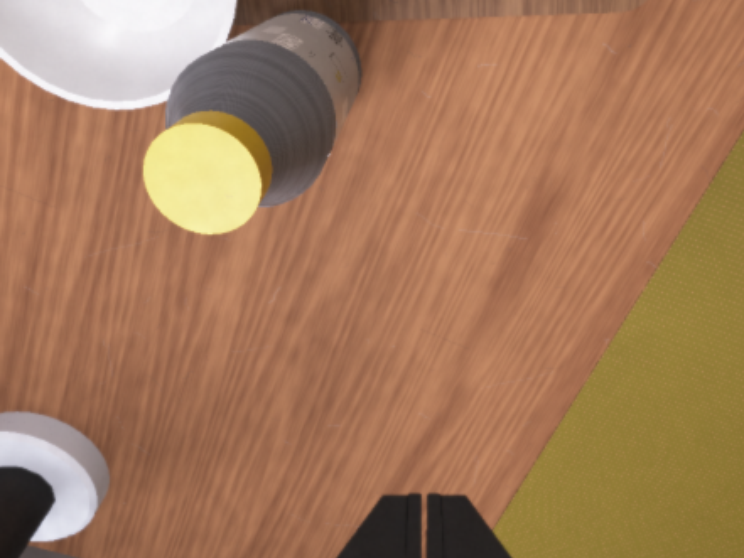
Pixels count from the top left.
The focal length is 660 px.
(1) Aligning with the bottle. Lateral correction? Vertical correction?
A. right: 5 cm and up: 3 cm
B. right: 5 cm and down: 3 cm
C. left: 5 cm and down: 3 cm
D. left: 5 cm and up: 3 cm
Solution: D. left: 5 cm and up: 3 cm
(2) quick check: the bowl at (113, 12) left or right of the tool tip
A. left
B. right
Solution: A. left
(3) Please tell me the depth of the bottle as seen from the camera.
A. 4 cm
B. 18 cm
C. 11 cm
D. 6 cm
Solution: B. 18 cm
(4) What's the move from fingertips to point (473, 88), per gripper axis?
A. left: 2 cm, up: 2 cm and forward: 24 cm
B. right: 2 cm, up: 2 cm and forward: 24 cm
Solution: B. right: 2 cm, up: 2 cm and forward: 24 cm
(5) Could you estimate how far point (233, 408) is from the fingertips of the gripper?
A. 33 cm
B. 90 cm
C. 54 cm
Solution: A. 33 cm
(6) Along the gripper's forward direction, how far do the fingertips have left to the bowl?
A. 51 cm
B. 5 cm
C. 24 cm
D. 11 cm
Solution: C. 24 cm
